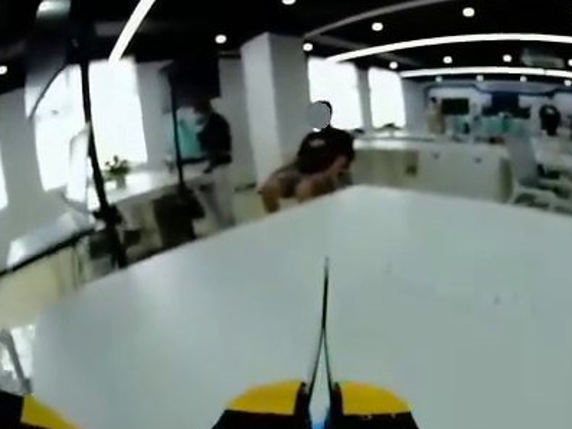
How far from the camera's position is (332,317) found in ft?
1.325

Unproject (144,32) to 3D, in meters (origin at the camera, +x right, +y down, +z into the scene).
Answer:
(-1.890, -2.384, 3.161)

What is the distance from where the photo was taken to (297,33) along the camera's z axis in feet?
12.752

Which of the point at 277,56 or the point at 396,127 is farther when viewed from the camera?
the point at 396,127

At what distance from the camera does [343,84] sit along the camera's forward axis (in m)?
5.250

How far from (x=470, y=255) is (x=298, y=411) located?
559 millimetres

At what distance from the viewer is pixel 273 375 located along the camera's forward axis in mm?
309

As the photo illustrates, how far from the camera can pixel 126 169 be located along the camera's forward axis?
2.769m

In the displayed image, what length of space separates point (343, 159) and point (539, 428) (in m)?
2.371

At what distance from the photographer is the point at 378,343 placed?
335 millimetres

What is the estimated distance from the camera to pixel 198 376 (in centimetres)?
31.5

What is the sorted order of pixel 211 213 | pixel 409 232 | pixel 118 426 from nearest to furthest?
1. pixel 118 426
2. pixel 409 232
3. pixel 211 213

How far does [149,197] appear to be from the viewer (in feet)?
6.555

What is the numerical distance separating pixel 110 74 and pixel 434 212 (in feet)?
14.069

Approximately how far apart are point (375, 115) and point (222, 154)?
3.817m

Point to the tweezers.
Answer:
(323, 317)

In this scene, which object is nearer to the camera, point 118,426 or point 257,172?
point 118,426

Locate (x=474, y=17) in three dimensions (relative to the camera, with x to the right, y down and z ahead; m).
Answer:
(2.462, -2.775, 2.930)
